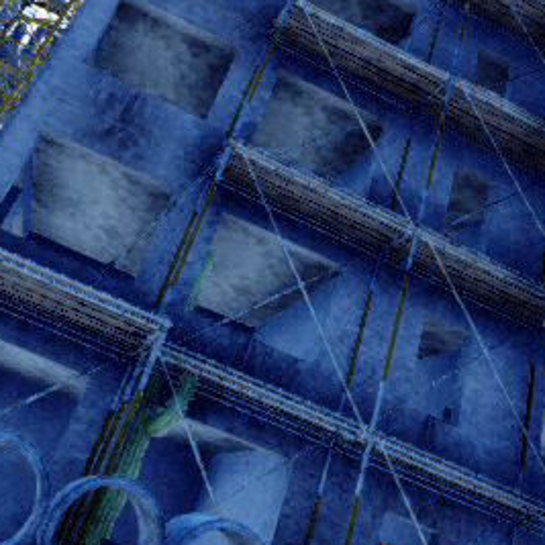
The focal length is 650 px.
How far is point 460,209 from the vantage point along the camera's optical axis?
62.2 feet

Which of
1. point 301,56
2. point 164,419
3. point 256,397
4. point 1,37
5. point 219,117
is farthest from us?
point 1,37

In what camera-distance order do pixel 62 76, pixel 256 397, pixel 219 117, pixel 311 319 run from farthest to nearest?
pixel 311 319 → pixel 219 117 → pixel 62 76 → pixel 256 397

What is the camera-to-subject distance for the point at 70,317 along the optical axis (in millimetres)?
10969

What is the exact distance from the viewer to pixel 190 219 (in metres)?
12.9

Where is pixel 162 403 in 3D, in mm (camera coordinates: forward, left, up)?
(12050, 1987, -2244)

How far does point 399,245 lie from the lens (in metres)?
13.7

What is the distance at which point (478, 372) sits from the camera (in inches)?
570

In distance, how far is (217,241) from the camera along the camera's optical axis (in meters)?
16.2

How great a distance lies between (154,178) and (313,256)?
3744 mm

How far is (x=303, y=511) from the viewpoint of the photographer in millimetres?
12433

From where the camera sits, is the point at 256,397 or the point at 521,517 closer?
the point at 256,397

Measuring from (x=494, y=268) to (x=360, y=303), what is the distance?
278 centimetres

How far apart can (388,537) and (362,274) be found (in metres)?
7.18

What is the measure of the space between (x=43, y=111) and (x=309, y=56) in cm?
626

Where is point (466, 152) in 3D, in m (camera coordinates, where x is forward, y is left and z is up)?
(16.12, -4.79, 3.06)

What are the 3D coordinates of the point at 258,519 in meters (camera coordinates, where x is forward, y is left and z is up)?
(14.35, 0.33, -4.96)

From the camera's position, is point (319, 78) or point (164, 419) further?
point (319, 78)

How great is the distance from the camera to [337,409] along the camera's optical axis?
13.2 m

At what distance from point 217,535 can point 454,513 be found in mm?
5891

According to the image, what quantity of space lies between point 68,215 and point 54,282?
31.4 ft

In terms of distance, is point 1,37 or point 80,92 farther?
point 1,37

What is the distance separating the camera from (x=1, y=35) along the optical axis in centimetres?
2450
